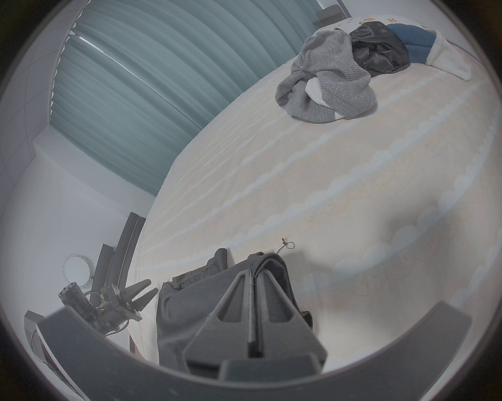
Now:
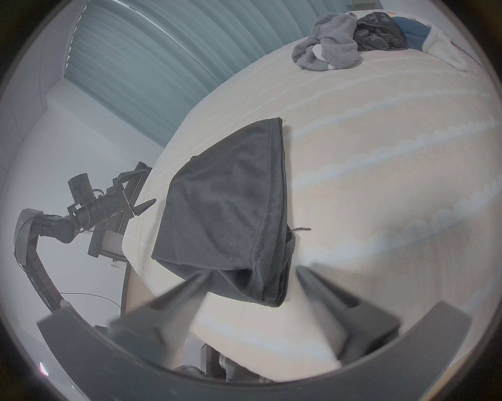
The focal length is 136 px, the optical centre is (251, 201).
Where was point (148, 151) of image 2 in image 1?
[139, 201]
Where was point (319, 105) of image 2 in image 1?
[347, 215]
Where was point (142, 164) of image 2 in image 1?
[134, 215]
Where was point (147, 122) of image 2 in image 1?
[135, 171]
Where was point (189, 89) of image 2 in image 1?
[171, 136]
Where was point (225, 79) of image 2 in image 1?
[205, 123]
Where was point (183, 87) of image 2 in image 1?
[165, 135]
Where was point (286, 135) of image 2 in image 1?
[301, 280]
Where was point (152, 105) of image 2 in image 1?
[138, 155]
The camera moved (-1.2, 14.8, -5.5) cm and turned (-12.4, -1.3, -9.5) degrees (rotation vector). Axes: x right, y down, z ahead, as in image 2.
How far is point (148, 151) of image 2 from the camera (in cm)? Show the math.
Same point in image 1: (139, 201)
Lens distortion: too large to triangulate
Depth ≈ 195.1 cm
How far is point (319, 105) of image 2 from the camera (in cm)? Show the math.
Same point in image 1: (347, 215)
Lens distortion: too large to triangulate
Depth ≈ 16.3 cm
